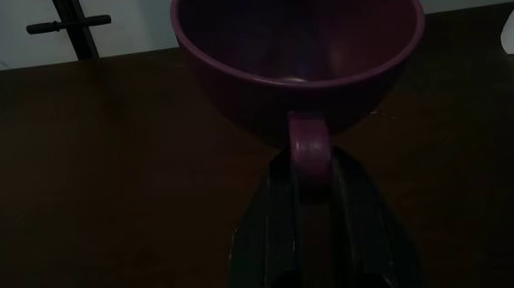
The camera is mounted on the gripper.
Under the convention that brightness falls off with distance from the lens in a depth image, which object shows up more dimly, the purple cup or the cup handle?

the purple cup

True or false: the cup handle is not larger than the purple cup in real life?

true

In a NumPy image array indexed as img[row, col] with row 0 at the top, is the row index of the purple cup larger than that of the cup handle?

no

On a crowded shelf, which would be harder to squeeze into a gap, the cup handle or the purple cup?

the purple cup

